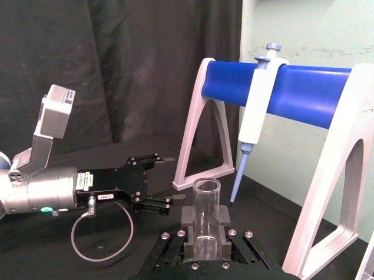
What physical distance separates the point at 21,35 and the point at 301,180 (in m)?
0.90

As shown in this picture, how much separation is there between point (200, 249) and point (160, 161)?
25.9 cm

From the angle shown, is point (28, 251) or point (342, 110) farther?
point (28, 251)

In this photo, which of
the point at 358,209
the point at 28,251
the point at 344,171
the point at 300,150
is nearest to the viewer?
the point at 358,209

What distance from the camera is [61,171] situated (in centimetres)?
31.0

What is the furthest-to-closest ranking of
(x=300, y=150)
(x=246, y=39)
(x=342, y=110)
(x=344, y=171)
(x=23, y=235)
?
(x=246, y=39) > (x=300, y=150) > (x=344, y=171) > (x=23, y=235) > (x=342, y=110)

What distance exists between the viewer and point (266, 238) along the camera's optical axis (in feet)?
1.26

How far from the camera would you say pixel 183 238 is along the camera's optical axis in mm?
133

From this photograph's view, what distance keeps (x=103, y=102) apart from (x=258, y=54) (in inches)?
21.06

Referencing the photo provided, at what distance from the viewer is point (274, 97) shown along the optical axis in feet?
1.06

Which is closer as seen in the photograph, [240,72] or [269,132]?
[240,72]

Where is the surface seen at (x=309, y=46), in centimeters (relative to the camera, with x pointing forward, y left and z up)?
(64.7, -34.4, 26.4)

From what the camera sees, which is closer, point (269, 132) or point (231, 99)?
point (231, 99)

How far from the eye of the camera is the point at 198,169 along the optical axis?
1.992ft

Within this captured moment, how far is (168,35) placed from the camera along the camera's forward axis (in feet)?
2.36

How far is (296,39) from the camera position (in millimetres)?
675

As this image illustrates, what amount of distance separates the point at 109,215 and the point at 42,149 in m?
0.22

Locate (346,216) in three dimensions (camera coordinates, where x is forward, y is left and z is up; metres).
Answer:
(0.349, -0.243, -0.116)

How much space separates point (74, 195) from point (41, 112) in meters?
0.13

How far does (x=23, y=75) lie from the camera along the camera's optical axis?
0.58m

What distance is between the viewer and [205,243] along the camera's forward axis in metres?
0.14

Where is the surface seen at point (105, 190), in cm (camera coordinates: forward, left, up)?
(31.5, 11.1, -6.9)

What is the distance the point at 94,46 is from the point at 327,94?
592 millimetres
